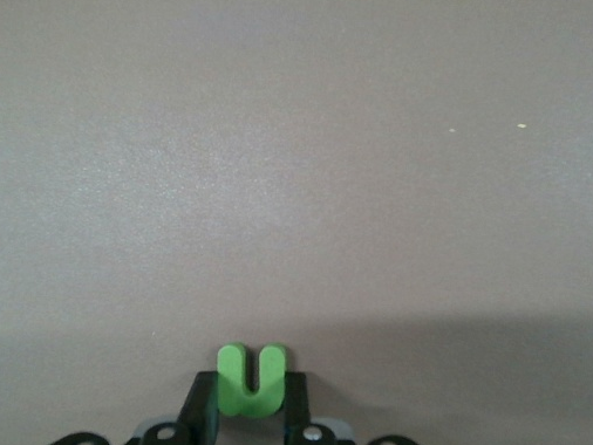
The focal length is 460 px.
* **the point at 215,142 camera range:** 0.169 metres
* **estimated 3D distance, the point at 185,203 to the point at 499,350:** 0.122 metres
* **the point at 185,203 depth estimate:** 0.168 metres
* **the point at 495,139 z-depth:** 0.161 metres
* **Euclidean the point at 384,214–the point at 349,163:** 0.022 metres
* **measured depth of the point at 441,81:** 0.165 metres
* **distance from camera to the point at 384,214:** 0.162 metres
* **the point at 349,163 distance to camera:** 0.164 metres
